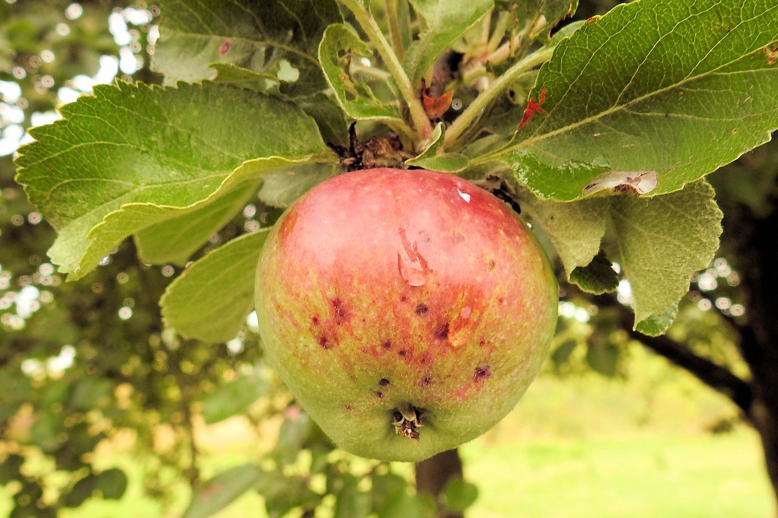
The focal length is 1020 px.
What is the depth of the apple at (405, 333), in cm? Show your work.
Edges: (255, 310), (557, 310)
Physical size ≈ 6.5 cm
Size in pixels = 557 - 255 = 302 px
Distance from the camera = focal length * physical size / size in pixels = 1020 * 6.5 / 302 = 22.0 cm
